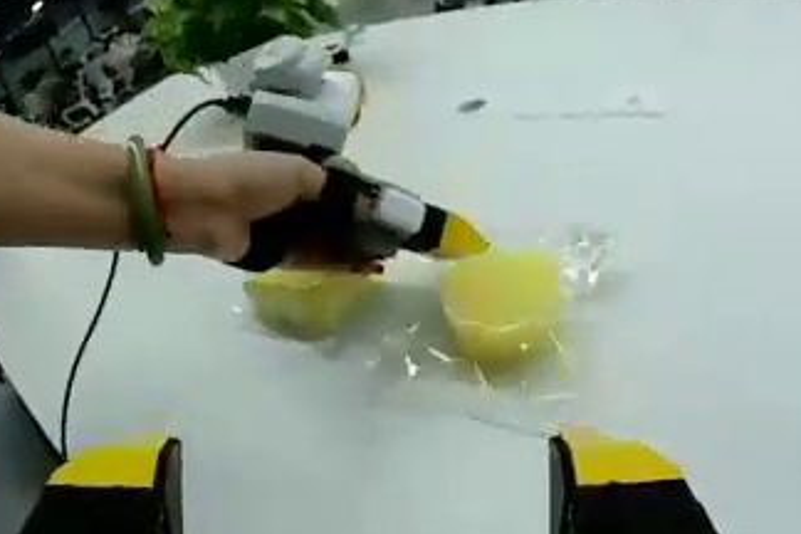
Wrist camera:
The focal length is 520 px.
[request] width check, the yellow silicone block at x=500, y=295 vs 11 centimetres: is it wider
Yes or no?
[reply] no
[request] How far away does the yellow silicone block at x=500, y=295 sit from the point where this was shot?
[reply] 30.7 centimetres
